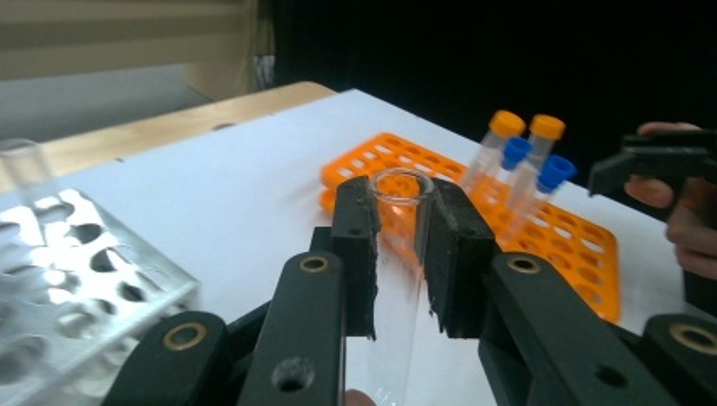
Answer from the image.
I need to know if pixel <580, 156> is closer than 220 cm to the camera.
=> yes
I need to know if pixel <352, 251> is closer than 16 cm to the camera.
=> yes
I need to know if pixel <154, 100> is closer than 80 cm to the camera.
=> no
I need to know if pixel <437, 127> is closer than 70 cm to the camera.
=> yes
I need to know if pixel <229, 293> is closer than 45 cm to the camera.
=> yes
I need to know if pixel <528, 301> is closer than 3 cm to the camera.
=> no
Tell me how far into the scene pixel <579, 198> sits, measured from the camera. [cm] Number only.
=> 46.5
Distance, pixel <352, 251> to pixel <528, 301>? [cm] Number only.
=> 3.6
